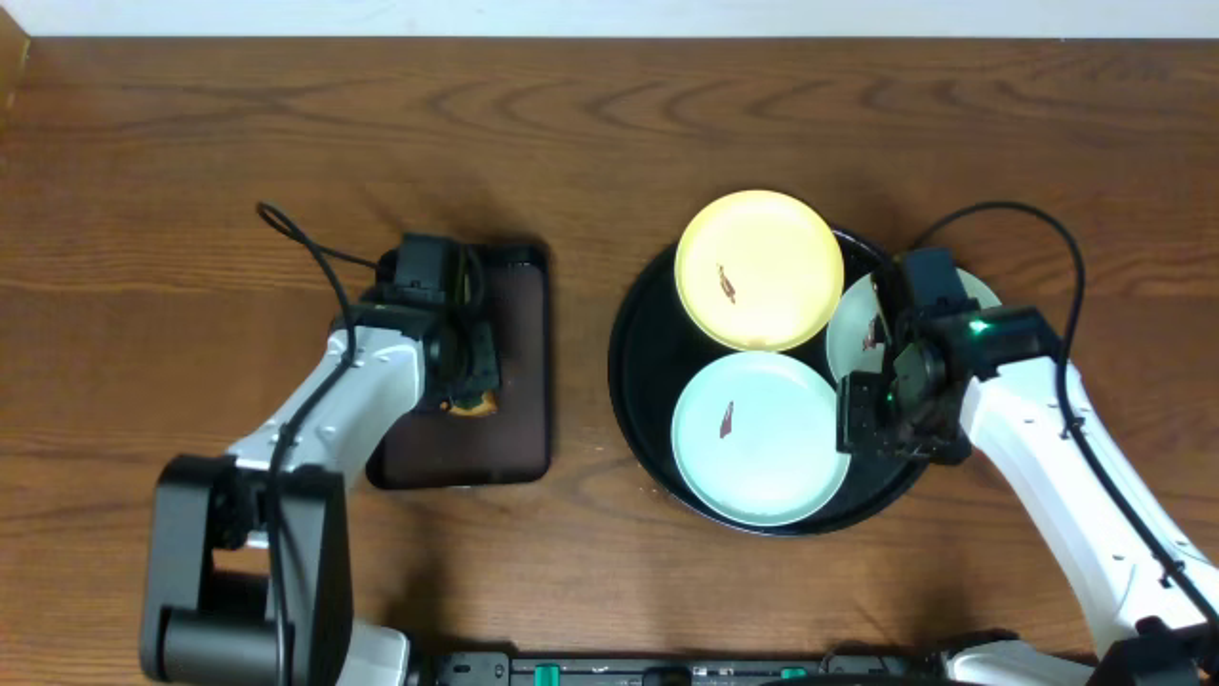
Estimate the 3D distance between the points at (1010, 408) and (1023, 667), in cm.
20.3
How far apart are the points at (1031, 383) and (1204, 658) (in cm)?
16.7
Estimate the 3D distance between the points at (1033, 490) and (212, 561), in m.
0.473
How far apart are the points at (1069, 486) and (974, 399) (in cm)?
8.1
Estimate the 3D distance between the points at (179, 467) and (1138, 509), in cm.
50.5
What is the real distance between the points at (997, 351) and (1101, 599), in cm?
16.1
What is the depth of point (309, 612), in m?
0.443
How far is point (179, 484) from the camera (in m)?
0.450
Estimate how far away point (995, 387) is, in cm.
52.7
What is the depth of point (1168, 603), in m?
0.421
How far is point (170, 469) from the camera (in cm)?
45.5
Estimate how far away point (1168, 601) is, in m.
0.421
